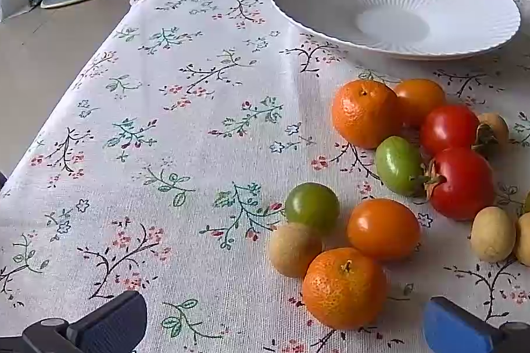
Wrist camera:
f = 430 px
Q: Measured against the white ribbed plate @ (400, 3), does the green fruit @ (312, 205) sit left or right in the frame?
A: Left
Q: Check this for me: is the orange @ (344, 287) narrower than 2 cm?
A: No
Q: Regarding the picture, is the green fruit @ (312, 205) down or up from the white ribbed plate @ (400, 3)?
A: Down
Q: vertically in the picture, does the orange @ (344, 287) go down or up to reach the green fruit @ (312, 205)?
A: Up
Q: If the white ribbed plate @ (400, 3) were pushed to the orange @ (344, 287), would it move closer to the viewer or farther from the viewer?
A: Closer
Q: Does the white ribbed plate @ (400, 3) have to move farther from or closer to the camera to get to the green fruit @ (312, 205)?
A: Closer
